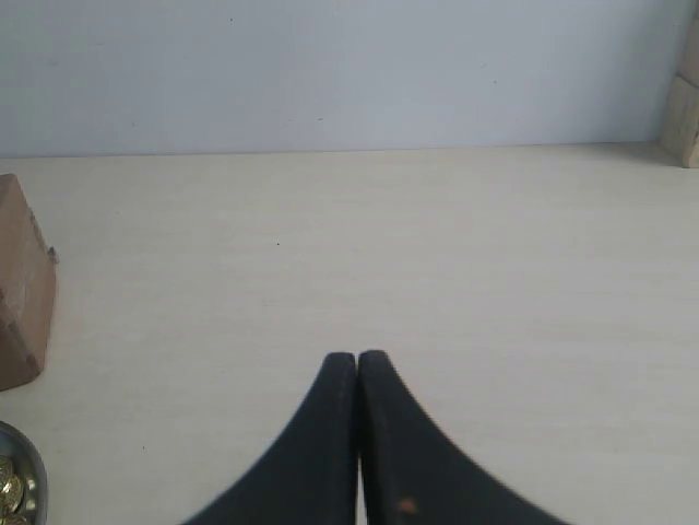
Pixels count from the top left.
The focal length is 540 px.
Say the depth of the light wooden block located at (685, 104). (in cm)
58.9 centimetres
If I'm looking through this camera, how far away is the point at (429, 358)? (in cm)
37.4 centimetres
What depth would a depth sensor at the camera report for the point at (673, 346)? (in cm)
37.5 centimetres
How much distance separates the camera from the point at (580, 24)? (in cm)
57.8 centimetres
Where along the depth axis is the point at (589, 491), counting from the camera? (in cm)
29.0 centimetres
